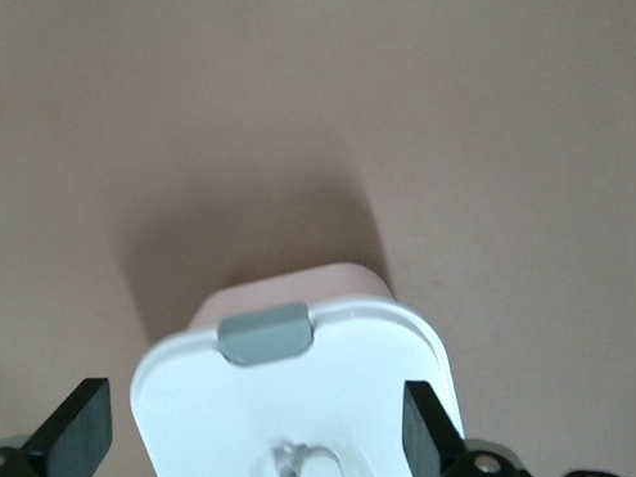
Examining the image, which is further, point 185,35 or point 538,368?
point 538,368

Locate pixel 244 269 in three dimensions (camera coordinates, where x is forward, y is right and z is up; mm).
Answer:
(495, -73, -30)

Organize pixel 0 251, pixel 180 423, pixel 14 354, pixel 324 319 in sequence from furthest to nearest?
pixel 14 354, pixel 0 251, pixel 180 423, pixel 324 319

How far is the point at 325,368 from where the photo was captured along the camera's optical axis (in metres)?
0.356

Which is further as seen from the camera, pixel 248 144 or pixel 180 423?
pixel 248 144

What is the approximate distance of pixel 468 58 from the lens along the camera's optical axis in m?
0.434

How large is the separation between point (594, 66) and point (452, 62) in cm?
12.2

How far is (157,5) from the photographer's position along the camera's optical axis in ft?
1.354

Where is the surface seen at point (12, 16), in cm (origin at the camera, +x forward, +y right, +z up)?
(41.2, -26.9, 19.6)

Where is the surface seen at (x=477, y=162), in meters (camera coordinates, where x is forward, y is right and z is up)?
(0.464, 0.146, 0.070)

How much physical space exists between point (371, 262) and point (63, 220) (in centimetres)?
30.6

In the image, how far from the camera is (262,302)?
16.83 inches

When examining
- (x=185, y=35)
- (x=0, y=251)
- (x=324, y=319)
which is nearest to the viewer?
(x=324, y=319)

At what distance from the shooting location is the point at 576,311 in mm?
515

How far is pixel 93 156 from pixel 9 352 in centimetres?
24.5

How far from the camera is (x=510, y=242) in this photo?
490 millimetres

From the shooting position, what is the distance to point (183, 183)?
1.525 ft

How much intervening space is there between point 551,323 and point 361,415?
25.6 cm

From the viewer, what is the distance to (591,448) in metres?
0.570

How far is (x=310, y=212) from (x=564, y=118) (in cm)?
24.3

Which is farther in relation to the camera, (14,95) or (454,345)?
(454,345)

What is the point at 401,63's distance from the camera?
0.434 metres

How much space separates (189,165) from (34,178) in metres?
0.153
